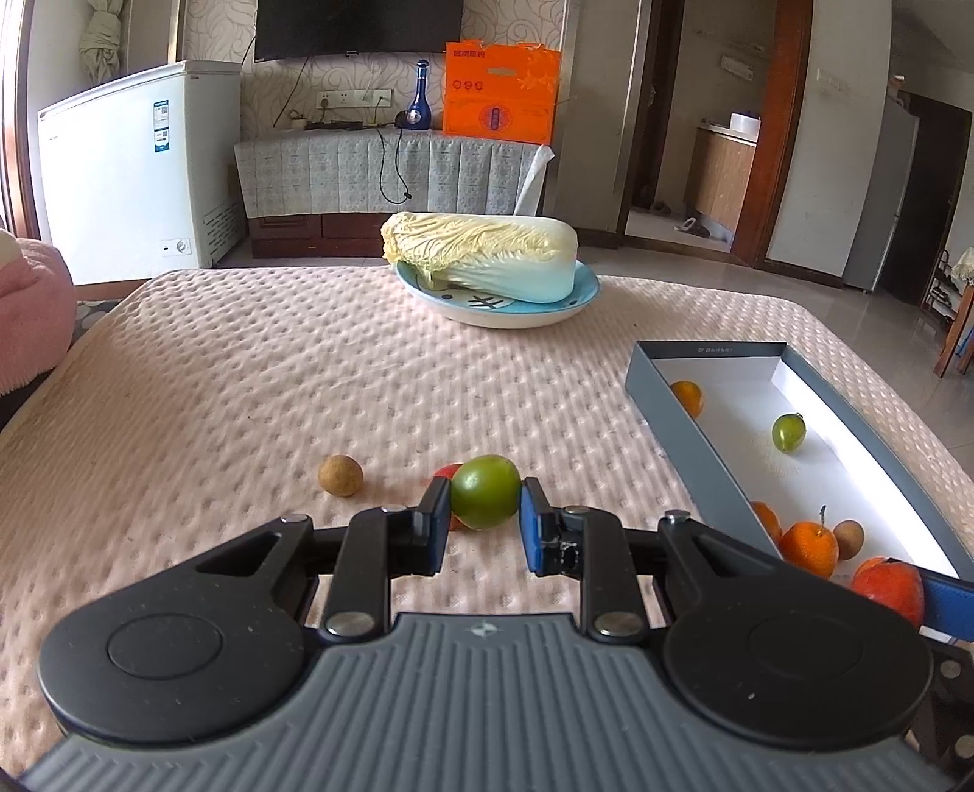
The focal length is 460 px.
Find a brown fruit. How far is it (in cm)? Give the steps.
Pixel: (341, 476)
Endpoints: (317, 472), (364, 480)
Span in pixels = √((364 − 317)² + (480 − 472)²) = 48 px
Actual span ≈ 2.6 cm
Distance from the camera = focal length × actual span ÷ span in pixels = 460 × 2.6 ÷ 48 = 24.9 cm
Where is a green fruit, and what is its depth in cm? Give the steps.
Pixel: (486, 500)
Endpoints: (472, 459), (494, 527)
Span in pixels = √((494 − 472)² + (527 − 459)²) = 71 px
Actual span ≈ 2.4 cm
Distance from the camera = focal length × actual span ÷ span in pixels = 460 × 2.4 ÷ 71 = 15.5 cm
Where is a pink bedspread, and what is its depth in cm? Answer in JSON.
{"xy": [244, 378], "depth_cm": 31.8}
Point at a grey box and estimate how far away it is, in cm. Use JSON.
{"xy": [670, 415], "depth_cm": 28.1}
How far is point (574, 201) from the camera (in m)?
2.05
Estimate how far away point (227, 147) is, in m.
1.50
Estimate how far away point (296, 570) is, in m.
0.08
